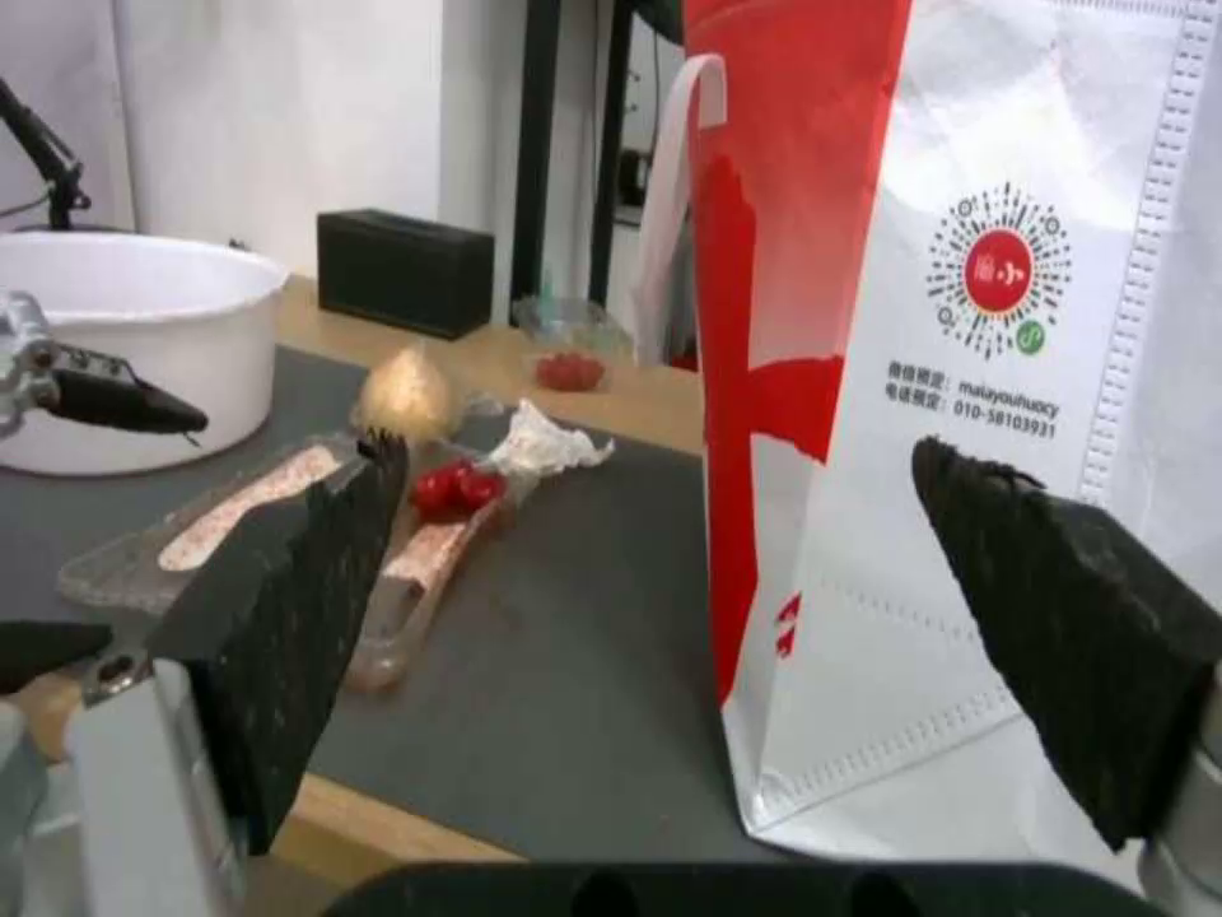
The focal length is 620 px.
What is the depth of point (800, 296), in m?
0.250
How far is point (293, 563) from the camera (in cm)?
8.3
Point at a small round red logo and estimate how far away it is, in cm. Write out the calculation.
Location: (1001, 270)
Edge pixels: (964, 270), (1031, 270)
Apparent size = 1031 - 964 = 67 px
True size ≈ 2.2 cm
Distance from the camera = focal length * true size / apparent size = 620 * 2.2 / 67 = 20.4 cm
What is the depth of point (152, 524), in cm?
39.9
